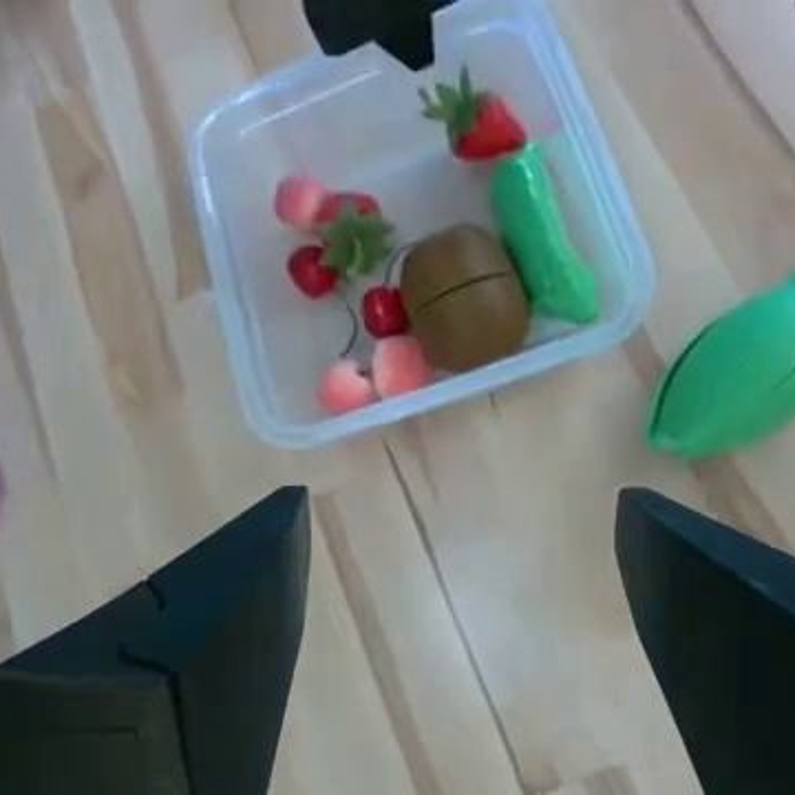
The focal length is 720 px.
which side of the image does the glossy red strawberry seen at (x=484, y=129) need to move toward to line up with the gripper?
left
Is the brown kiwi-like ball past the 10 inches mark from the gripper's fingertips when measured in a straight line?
No
